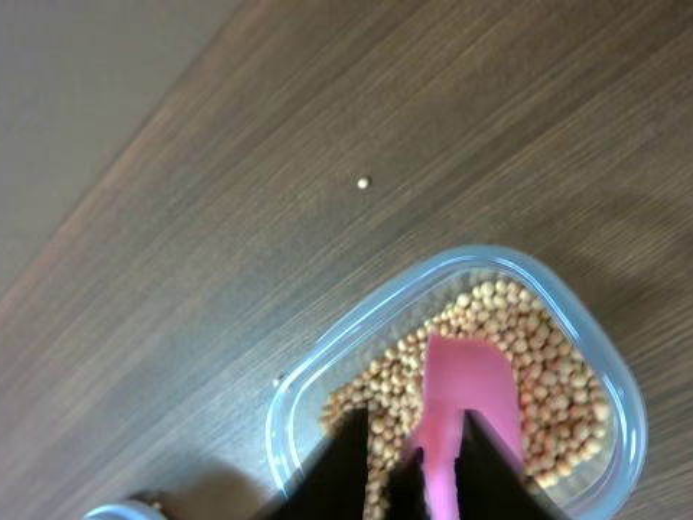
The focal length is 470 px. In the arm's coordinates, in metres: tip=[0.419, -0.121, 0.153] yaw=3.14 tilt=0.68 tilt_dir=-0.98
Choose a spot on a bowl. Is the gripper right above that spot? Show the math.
Bowl: at (589, 493)
Going straight down, the gripper lands at: (532, 369)
Gap right in the picture ≈ 0.025 m
Gap up in the picture ≈ -0.040 m
Picture right, in the arm's axes = (cos(yaw), sin(yaw)) = (cos(3.14), sin(3.14)) = (-1.000, 0.002)
Picture up, in the arm's axes = (-sin(yaw), cos(yaw)) = (-0.002, -1.000)
Move = gap right * picture right + gap up * picture up = 0.025 * (-1.000, 0.002) + (-0.040) * (-0.002, -1.000) = (-0.025, 0.040) m
Goal = tip + move = (0.419, -0.121) + (-0.025, 0.040) = (0.394, -0.081) m
Length of the move = sqrt((-0.025)^2 + 0.040^2) = 0.047 m
Lined up (within 0.02 m)? 0.047 >= 0.02, so no
